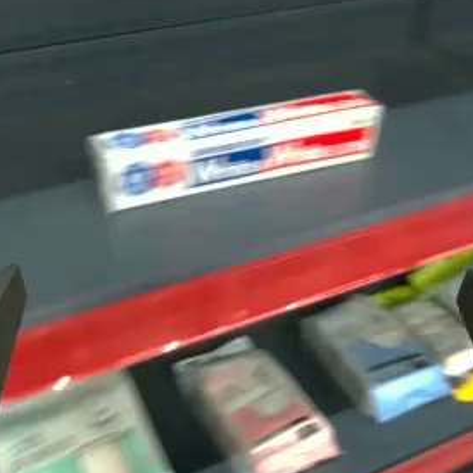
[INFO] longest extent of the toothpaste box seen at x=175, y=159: 20.7 centimeters
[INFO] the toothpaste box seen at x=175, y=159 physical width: 4.9 centimeters
